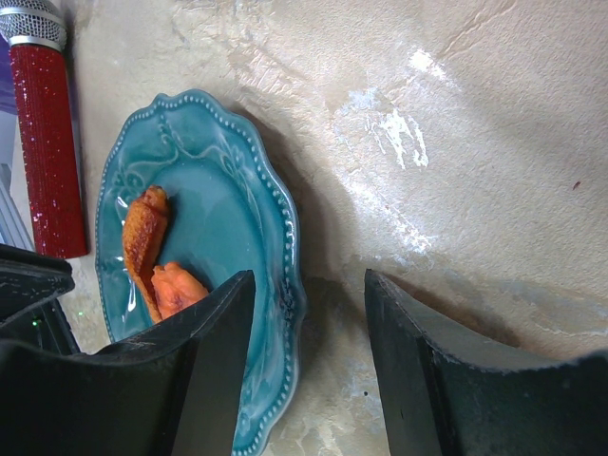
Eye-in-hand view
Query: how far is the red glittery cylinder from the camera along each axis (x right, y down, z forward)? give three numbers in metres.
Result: -0.232, -0.142, 0.312
